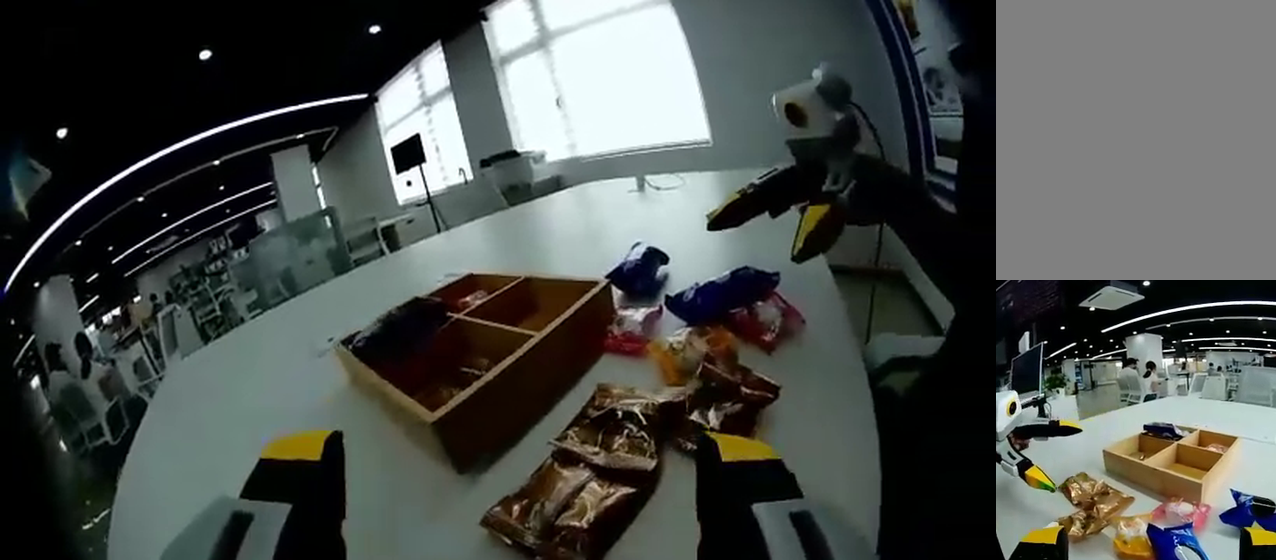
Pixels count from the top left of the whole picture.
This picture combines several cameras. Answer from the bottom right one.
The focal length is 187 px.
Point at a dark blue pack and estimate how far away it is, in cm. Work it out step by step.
Position in the image: (1163, 431)
Edges: (1142, 426), (1183, 434)
Size in pixels = √((1183 - 1142)² + (434 - 426)²) = 42 px
Actual size ≈ 8.8 cm
Depth = focal length · actual size / size in pixels = 187 · 8.8 / 42 = 39.2 cm
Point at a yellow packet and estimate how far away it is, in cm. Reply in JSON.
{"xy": [1131, 535], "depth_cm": 18.6}
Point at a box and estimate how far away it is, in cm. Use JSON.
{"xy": [1173, 458], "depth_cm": 35.8}
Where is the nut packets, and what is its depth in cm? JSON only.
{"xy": [1089, 491], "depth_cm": 27.7}
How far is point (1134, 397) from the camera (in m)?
3.392
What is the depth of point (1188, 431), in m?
0.442
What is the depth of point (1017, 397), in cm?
24.2
